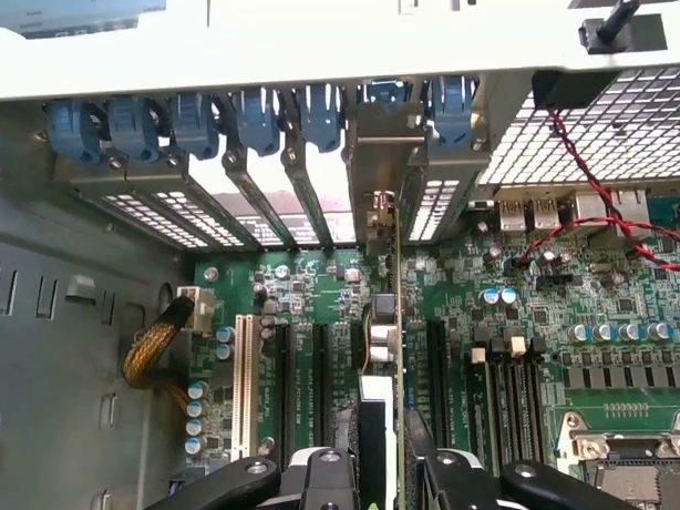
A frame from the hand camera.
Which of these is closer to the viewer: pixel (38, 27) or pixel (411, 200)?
Pixel (411, 200).

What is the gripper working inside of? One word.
computer

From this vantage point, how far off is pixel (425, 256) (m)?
Approx. 0.246 metres.

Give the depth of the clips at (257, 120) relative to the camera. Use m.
Approx. 0.133 metres.

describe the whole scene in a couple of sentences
A black gripper is reaching into an open metal computer case, with a thin card seen edge-on between its fingers. Below it is a motherboard with several slots and capacitors, and a row of slot latches runs along the case wall. A braided cable bundle is plugged in on the left, and a twisted pair of thin wires hangs down on the right.

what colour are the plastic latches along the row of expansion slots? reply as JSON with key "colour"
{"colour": "blue"}

